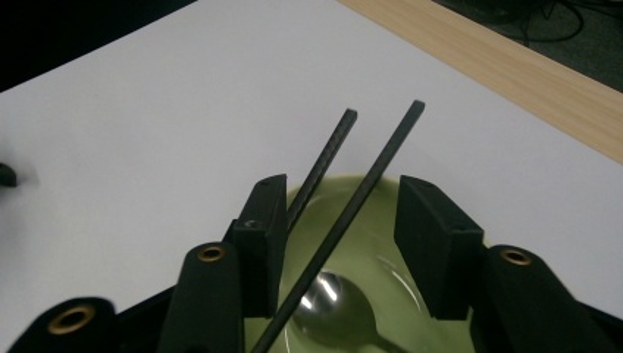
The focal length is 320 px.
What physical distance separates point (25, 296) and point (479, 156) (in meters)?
0.328

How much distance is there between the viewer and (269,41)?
32.7cm

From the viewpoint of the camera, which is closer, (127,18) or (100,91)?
(100,91)

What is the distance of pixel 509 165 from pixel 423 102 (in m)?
0.079

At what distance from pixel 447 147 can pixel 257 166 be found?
0.145 metres

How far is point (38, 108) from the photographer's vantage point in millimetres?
306

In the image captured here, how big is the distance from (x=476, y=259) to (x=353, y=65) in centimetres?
25.7

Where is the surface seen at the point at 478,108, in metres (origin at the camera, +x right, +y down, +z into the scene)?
(0.137, -0.057, 0.259)

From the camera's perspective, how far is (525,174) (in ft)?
0.733

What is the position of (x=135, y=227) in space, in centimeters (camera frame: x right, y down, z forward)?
(-12.5, 3.6, 22.8)

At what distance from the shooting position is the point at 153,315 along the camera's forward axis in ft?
0.215

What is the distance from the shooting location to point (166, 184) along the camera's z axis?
0.245 meters

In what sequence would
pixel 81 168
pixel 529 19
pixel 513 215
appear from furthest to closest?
pixel 529 19
pixel 81 168
pixel 513 215

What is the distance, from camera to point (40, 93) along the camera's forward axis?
0.317 metres

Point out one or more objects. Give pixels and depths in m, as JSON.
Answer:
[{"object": "bowl", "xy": [368, 280], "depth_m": 0.179}]

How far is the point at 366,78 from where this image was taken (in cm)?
28.7

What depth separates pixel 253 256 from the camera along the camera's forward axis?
0.073 meters
